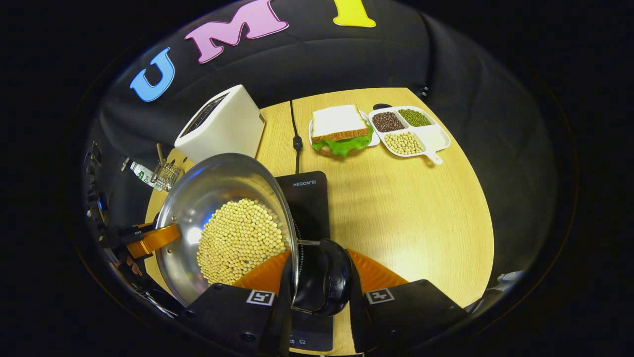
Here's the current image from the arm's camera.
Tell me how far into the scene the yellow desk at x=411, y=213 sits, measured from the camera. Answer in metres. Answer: Approximately 0.217 m.
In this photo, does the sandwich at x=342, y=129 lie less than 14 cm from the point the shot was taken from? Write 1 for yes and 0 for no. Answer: 0
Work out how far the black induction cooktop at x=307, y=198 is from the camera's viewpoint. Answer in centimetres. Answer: 22.6 cm from the camera.
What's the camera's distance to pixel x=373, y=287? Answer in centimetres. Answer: Roughly 7.0 cm.
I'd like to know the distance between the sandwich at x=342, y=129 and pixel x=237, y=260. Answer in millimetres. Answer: My estimate is 292 mm.
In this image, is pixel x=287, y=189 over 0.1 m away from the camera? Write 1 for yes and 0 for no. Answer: 1
